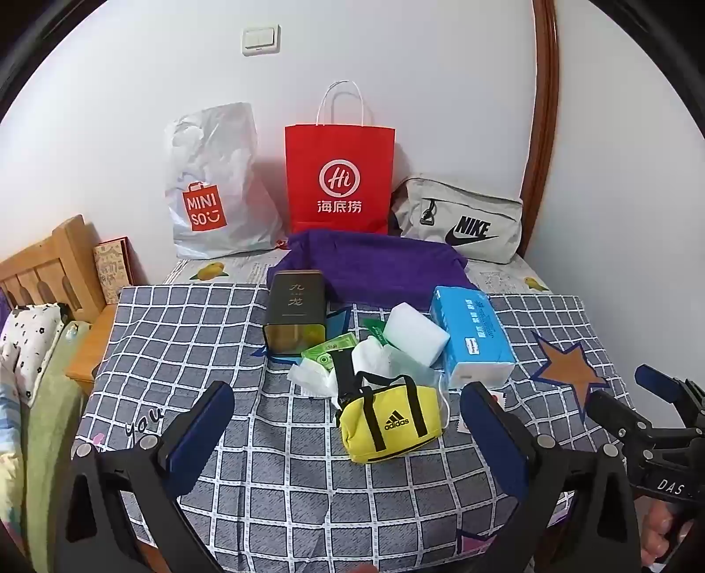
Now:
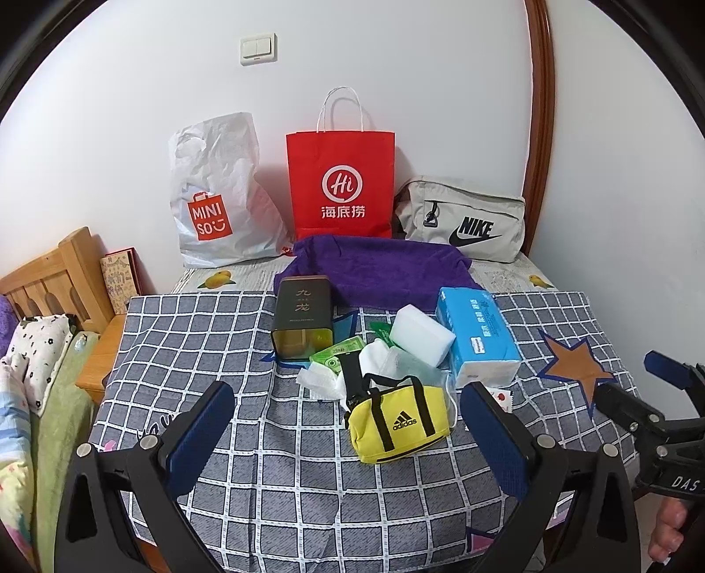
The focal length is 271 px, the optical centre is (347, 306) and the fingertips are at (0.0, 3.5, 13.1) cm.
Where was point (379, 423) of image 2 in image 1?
[371, 422]
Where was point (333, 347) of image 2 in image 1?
[326, 343]
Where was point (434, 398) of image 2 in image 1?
[427, 398]
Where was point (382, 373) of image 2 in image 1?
[375, 371]
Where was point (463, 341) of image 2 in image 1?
[457, 341]
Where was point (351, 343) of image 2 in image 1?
[344, 339]
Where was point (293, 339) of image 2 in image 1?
[285, 334]
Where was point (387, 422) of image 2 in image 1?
[379, 421]
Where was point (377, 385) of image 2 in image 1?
[369, 383]
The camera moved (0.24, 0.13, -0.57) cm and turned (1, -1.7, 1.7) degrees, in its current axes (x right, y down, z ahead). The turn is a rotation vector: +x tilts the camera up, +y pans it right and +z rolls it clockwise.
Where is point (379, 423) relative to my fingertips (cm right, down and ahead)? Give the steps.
Same point in image 1: (371, 422)
Lens distortion: small
With the camera's turn undone = (371, 422) rotated by (-1, 1.7, -1.7) degrees = (383, 427)
Parallax in x = 383 - 379 = 4 px, too small to triangulate
Depth by eye ≈ 25.5 cm
Right of the camera ≈ 3.2 cm
Down from the camera ≈ 11.8 cm
Offset = (right, down, depth) - fingertips = (3.2, 11.8, 25.5) - (0.0, 3.5, 13.1) = (3.2, 8.3, 12.4) cm
Between the fingers? no
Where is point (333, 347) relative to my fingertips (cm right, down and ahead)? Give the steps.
Same point in image 1: (326, 343)
Lens distortion: small
With the camera's turn undone = (326, 343) rotated by (-1, 1.7, -1.7) degrees = (335, 348)
Parallax in x = 335 - 333 = 2 px, too small to triangulate
Depth by eye ≈ 34.9 cm
Right of the camera = (x - centre x) * depth / focal length = (333 - 347) * 34.9 / 271 = -1.8 cm
Down from the camera = (y - centre y) * depth / focal length = (347 - 306) * 34.9 / 271 = 5.3 cm
Offset = (right, down, depth) - fingertips = (-1.8, 5.3, 34.9) - (0.0, 3.5, 13.1) = (-1.8, 1.8, 21.8) cm
Between the fingers? no
